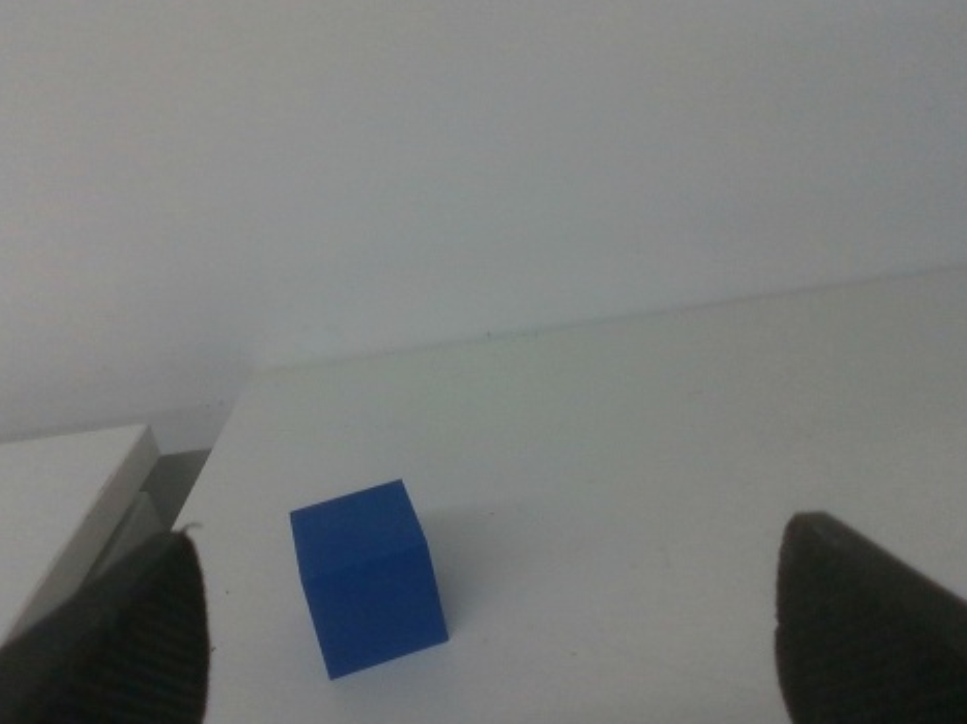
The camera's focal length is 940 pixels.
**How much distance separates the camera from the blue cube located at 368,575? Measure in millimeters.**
~359 mm

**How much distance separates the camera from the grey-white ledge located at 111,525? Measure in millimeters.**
~553 mm

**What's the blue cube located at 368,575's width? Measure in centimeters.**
~4.9 cm

